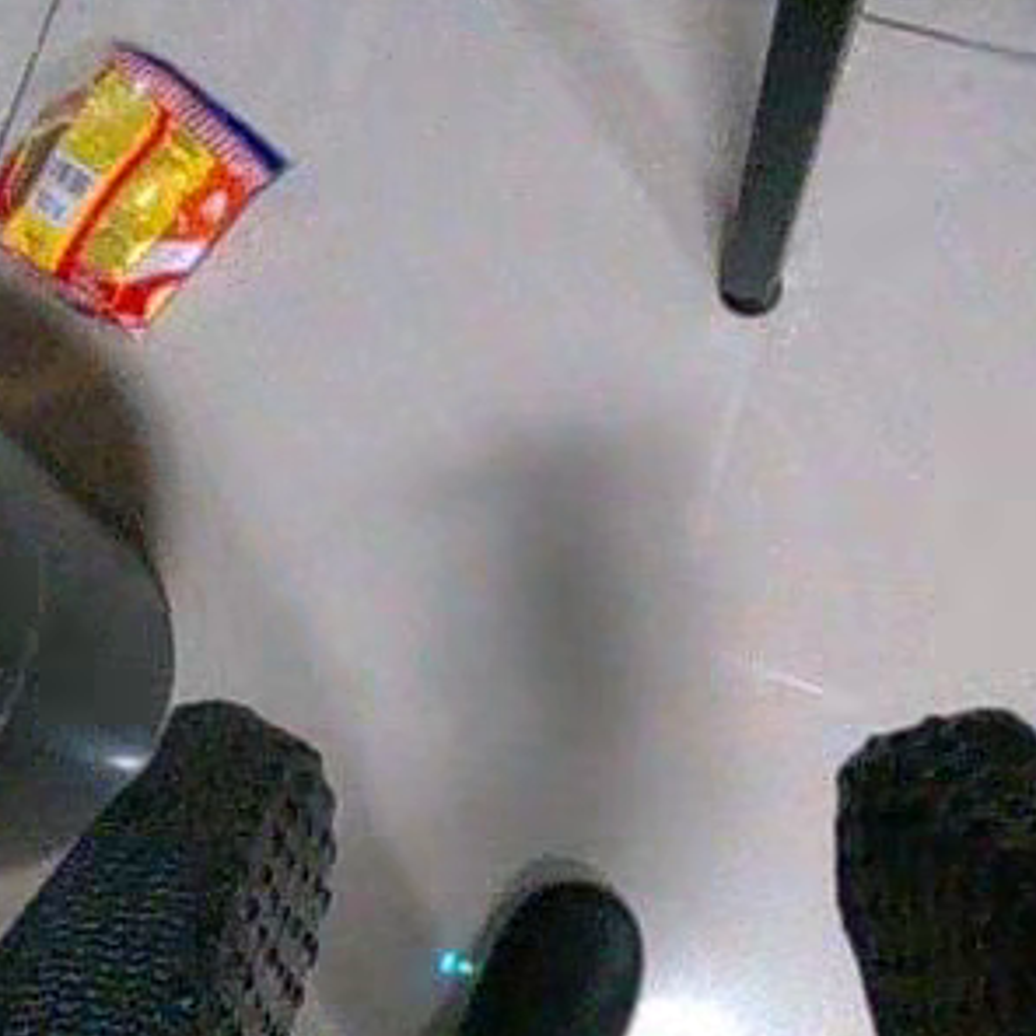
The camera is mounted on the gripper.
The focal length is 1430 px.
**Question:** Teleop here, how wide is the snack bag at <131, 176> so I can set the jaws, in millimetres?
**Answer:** Roughly 107 millimetres.

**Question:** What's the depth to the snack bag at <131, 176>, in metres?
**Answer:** Roughly 0.674 metres.

